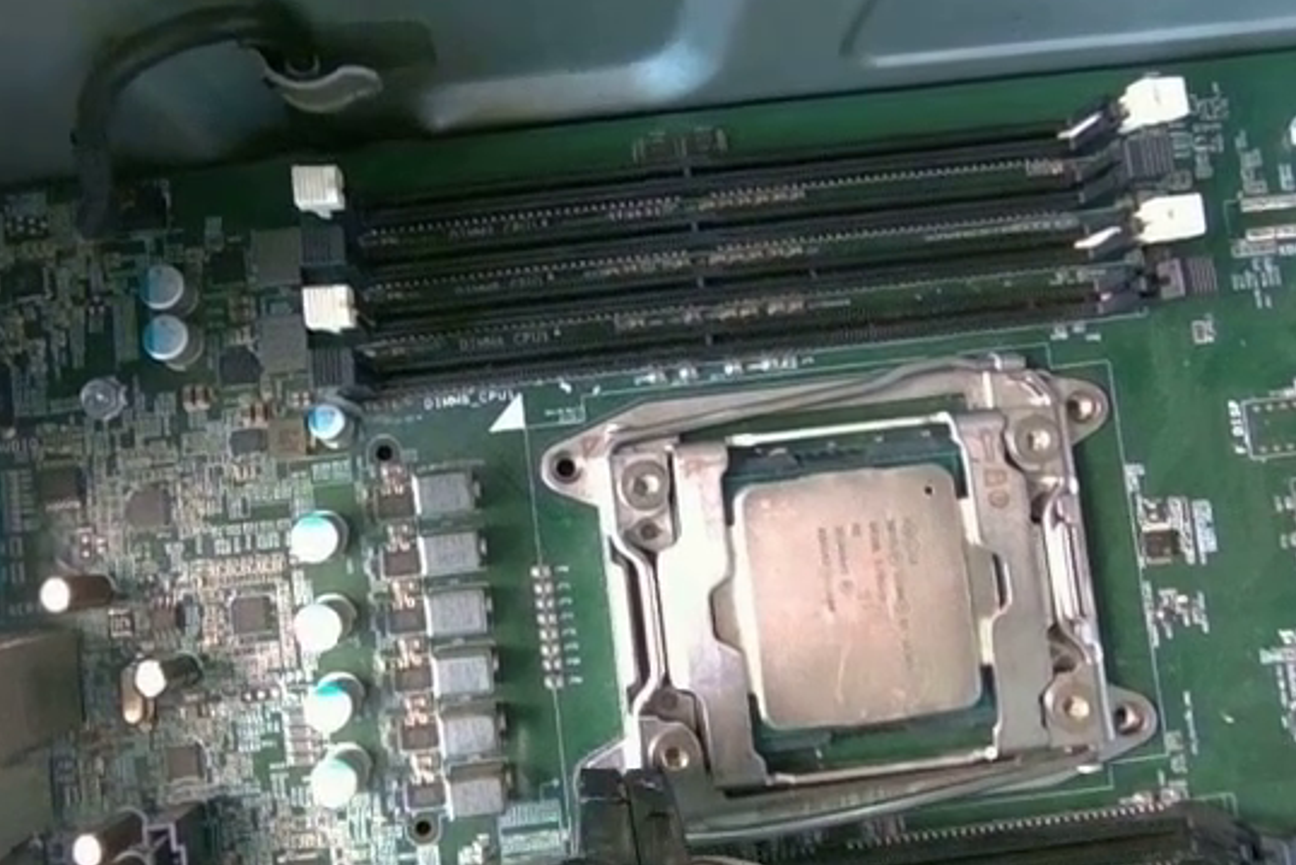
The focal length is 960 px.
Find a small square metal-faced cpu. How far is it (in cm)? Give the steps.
Position in the image: (853, 608)
Opposite edges: (835, 473), (873, 724)
Size in the image = sqrt((873 - 835)**2 + (724 - 473)**2) = 254 px
Physical size ~ 4.3 cm
Distance = focal length * physical size / size in the image = 960 * 4.3 / 254 = 16.3 cm
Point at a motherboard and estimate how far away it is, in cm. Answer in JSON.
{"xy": [853, 459], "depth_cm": 16.7}
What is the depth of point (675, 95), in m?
0.17
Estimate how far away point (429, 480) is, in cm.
16.4
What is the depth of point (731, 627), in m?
0.16
